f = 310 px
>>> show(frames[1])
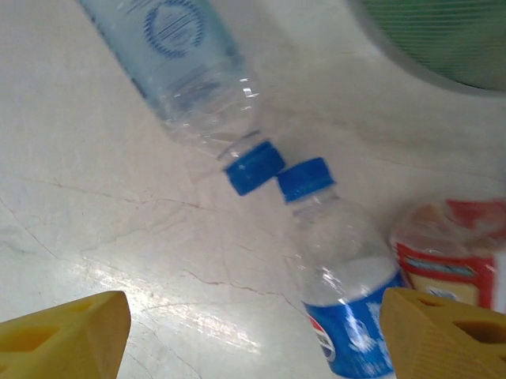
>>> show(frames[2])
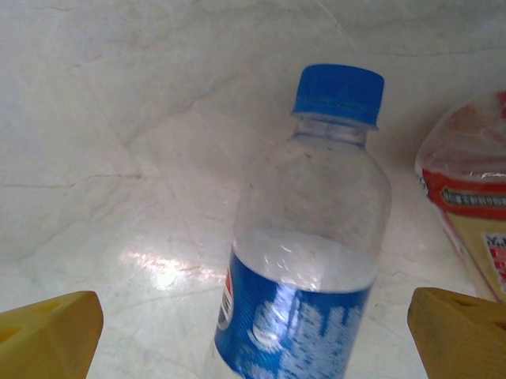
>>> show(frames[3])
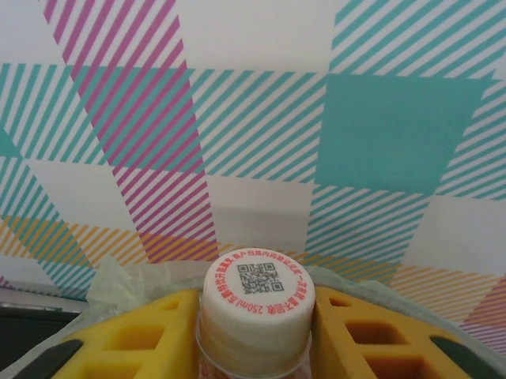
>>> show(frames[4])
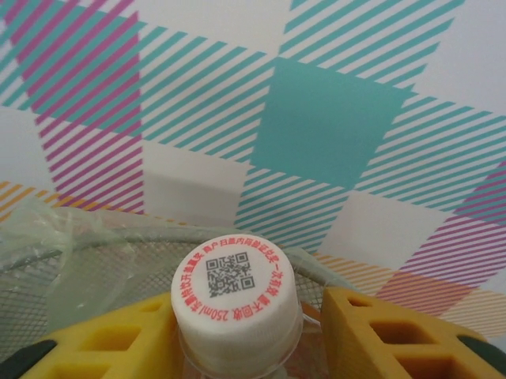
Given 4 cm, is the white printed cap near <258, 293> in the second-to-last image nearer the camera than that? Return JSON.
{"estimate": false}
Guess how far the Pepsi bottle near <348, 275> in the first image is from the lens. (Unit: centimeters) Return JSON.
{"estimate_cm": 15.7}
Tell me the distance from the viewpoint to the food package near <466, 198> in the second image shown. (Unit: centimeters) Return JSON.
{"estimate_cm": 9.5}
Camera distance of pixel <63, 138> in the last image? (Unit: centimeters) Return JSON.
{"estimate_cm": 25.3}
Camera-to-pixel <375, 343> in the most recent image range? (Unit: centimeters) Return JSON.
{"estimate_cm": 6.0}
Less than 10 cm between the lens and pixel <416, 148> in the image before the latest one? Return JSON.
{"estimate": false}
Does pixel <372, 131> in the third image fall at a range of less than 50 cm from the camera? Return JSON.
{"estimate": true}
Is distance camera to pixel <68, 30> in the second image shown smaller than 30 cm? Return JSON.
{"estimate": true}
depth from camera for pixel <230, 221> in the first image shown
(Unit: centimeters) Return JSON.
{"estimate_cm": 20.8}
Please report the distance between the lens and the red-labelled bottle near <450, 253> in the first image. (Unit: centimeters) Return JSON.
{"estimate_cm": 14.4}
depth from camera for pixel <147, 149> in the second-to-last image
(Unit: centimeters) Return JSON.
{"estimate_cm": 24.8}
